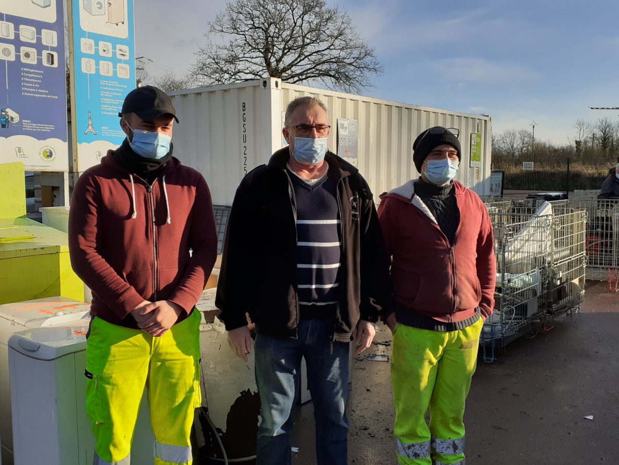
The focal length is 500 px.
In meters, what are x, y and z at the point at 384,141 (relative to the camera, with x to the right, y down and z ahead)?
(1.16, -1.40, 7.73)

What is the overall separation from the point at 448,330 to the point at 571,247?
164 inches

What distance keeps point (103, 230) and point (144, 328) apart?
446 mm

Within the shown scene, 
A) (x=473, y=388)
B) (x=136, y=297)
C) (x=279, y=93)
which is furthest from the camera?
(x=279, y=93)

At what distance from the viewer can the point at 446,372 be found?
2.66 metres

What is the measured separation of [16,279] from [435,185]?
262cm

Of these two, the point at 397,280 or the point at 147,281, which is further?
the point at 397,280

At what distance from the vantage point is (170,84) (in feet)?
132

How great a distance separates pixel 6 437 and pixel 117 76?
3927 mm

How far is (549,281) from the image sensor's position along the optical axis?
5.46m

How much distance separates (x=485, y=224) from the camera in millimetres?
2783

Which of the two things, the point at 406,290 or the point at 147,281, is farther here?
the point at 406,290

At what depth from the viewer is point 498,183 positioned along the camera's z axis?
1234 centimetres

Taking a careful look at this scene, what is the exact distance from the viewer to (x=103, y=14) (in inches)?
207

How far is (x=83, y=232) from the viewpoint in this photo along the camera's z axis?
2.04m

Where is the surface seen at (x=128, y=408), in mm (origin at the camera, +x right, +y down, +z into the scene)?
(-757, 738, 2100)

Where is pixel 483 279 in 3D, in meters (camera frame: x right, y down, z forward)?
(0.98, 0.26, 2.81)

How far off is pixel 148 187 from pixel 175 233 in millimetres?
230

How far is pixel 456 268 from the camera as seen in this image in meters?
2.61

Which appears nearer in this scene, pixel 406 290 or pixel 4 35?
pixel 406 290

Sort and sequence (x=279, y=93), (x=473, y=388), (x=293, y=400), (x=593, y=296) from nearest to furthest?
(x=293, y=400) → (x=473, y=388) → (x=279, y=93) → (x=593, y=296)

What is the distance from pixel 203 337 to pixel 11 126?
325 centimetres

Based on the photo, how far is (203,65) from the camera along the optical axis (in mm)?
29531
